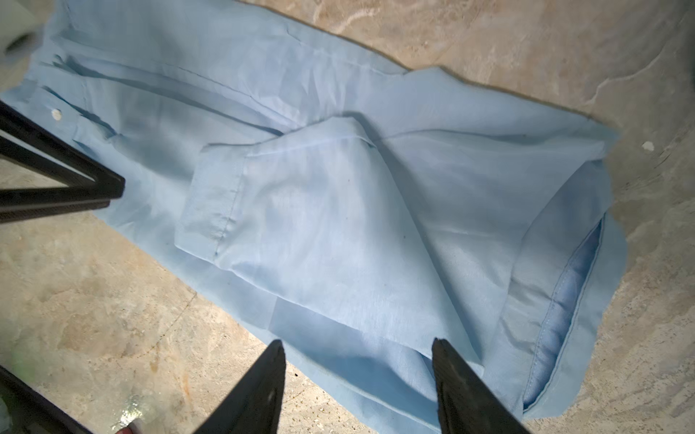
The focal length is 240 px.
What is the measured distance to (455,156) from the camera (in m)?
0.206

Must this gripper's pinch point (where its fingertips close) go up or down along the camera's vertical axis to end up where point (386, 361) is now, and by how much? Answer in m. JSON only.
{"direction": "down", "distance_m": 0.066}

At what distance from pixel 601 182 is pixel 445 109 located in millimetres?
130

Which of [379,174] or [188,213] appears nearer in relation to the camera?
[379,174]

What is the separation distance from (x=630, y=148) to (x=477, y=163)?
0.131 metres

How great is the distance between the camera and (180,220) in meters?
0.243

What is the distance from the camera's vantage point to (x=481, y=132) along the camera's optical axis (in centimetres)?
21.2

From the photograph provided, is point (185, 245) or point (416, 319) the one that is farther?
point (185, 245)

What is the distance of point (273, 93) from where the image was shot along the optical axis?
0.234m

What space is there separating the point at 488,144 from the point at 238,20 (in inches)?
10.36

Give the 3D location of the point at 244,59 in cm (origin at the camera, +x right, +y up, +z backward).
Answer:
(-11.0, 14.3, -24.0)

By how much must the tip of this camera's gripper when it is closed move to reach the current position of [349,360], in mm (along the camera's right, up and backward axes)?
(-5, -65, -110)

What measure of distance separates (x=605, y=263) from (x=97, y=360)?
50.5cm

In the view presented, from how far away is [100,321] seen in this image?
28.0 centimetres

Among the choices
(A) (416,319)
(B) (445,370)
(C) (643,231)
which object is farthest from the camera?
(C) (643,231)

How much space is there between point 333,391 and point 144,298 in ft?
0.764

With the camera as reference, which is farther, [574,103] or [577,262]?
[574,103]

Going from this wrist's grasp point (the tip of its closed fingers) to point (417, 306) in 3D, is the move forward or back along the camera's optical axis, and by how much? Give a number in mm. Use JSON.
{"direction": "forward", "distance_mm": 80}

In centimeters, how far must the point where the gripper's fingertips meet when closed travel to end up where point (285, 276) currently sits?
12.6

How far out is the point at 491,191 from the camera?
0.202 m

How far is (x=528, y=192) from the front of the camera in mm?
194

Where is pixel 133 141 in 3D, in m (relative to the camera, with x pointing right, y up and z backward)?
(-0.244, 0.074, -0.265)

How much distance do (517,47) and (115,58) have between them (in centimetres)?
43.7

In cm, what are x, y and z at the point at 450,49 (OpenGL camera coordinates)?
(8.9, 14.7, -23.2)

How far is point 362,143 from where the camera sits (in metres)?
0.206

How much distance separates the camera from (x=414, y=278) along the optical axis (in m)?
0.178

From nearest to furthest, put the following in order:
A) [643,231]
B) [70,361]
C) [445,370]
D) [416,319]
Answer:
[445,370] < [416,319] < [643,231] < [70,361]
